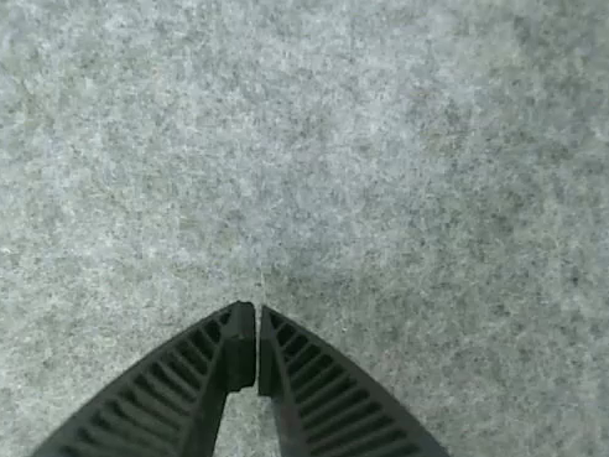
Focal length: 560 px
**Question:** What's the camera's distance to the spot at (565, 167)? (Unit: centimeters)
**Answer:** About 14.3 centimeters from the camera.

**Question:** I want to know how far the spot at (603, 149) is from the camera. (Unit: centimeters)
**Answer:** Depth: 14.3 centimeters.

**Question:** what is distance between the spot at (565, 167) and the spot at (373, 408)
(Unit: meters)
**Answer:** Straight line: 0.084 meters.

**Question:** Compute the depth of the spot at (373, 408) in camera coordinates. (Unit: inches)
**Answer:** I'd say 3.8 inches.

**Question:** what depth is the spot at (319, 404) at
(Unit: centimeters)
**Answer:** The spot at (319, 404) sits about 10.0 centimeters away.

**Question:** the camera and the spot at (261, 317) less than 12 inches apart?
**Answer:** yes

